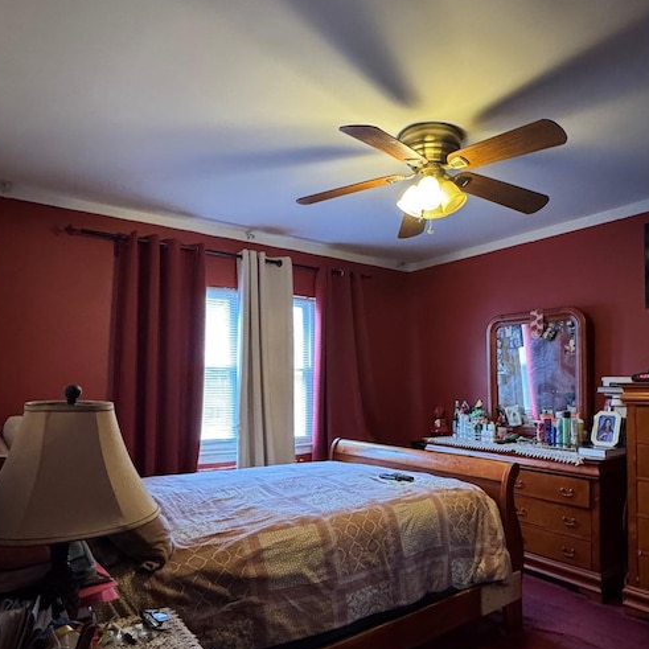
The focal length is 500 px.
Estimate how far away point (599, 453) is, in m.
3.166
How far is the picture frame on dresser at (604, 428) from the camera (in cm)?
337.3
